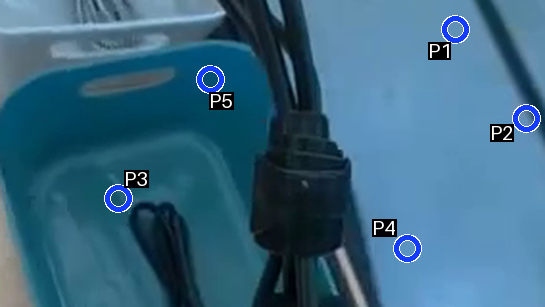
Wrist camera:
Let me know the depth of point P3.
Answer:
33.9 centimeters
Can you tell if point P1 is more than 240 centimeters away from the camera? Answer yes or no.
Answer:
No
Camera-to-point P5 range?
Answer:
32.0 centimeters
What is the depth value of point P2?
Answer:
170.9 centimeters
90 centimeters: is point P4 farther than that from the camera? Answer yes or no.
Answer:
Yes
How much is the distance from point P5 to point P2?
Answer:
156.2 centimeters
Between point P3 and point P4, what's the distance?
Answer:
117.0 centimeters
